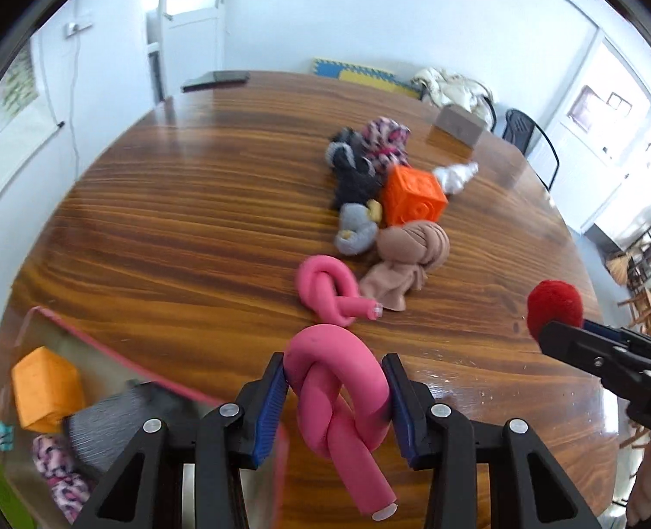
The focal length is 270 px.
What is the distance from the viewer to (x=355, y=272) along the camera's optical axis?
233mm

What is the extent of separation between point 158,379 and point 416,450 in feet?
0.59

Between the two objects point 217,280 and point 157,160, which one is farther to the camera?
point 157,160

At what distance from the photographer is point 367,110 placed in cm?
45.8

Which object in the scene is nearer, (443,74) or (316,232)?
(316,232)

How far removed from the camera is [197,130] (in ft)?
1.12

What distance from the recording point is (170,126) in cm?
35.1

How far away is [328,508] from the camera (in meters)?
0.12

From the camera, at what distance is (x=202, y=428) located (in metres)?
0.06

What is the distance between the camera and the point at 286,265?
8.94 inches

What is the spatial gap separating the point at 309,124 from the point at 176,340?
35.6cm

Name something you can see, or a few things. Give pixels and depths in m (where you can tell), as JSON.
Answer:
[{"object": "knotted pink foam tube", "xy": [340, 398], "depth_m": 0.110}, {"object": "container", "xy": [128, 363], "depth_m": 0.156}, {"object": "block", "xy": [46, 389]}, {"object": "orange cube", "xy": [412, 195], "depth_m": 0.238}]

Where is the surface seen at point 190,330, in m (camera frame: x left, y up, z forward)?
(0.104, -0.048, 0.182)

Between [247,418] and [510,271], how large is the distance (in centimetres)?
33.2

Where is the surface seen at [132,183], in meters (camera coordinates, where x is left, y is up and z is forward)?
(0.246, 0.110, 0.265)

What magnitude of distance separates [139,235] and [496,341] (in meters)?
0.38

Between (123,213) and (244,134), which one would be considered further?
(244,134)

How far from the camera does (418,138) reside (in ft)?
1.39
